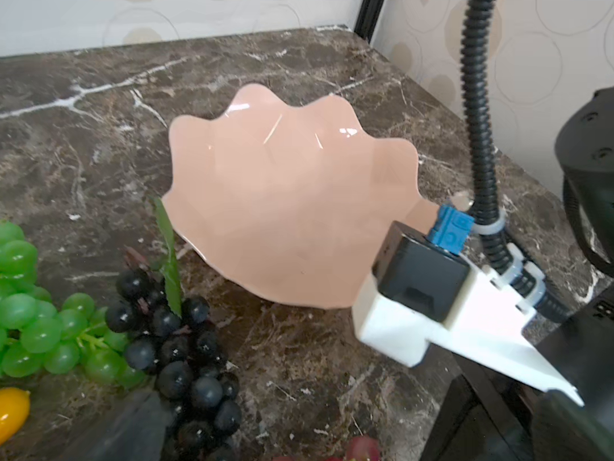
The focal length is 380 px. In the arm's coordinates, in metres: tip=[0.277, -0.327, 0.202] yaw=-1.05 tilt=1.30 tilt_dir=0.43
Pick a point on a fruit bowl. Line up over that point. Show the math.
Fruit bowl: pixel (277, 186)
Going straight down, the gripper lands: below the image
Gap right in the image ≈ -0.017 m
Gap up in the image ≈ 0.264 m
Image right, in the arm's axes = (cos(yaw), sin(yaw)) = (cos(-1.05), sin(-1.05)) = (0.498, -0.867)
Image up, in the arm's axes = (-sin(yaw), cos(yaw)) = (0.867, 0.498)
Move = gap right × image right + gap up × image up = -0.017 × (0.498, -0.867) + 0.264 × (0.867, 0.498) = (0.220, 0.146) m
New position = tip + move = (0.277, -0.327) + (0.220, 0.146) = (0.497, -0.181) m
Distance to move = √(0.220² + 0.146²) = 0.264 m
Already lined up (within 0.02 m)? 0.264 ≥ 0.02, so no
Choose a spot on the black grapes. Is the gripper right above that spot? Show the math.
Black grapes: pixel (184, 363)
Going straight down, the gripper lands: below the image
Gap right in the image ≈ -0.056 m
Gap up in the image ≈ 0.071 m
Image right, in the arm's axes = (cos(yaw), sin(yaw)) = (cos(-1.05), sin(-1.05)) = (0.498, -0.867)
Image up, in the arm's axes = (-sin(yaw), cos(yaw)) = (0.867, 0.498)
Move = gap right × image right + gap up × image up = -0.056 × (0.498, -0.867) + 0.071 × (0.867, 0.498) = (0.034, 0.084) m
New position = tip + move = (0.277, -0.327) + (0.034, 0.084) = (0.311, -0.243) m
Distance to move = √(0.034² + 0.084²) = 0.091 m
Lined up (within 0.02 m)? 0.091 ≥ 0.02, so no
